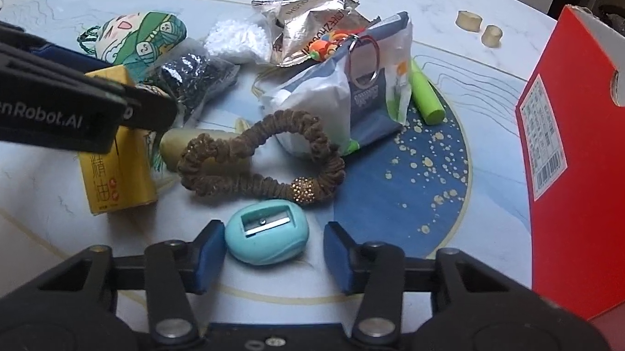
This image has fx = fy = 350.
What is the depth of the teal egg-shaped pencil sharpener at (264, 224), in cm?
16.4
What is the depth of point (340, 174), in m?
0.174
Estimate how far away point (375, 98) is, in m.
0.207
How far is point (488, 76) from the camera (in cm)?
28.1
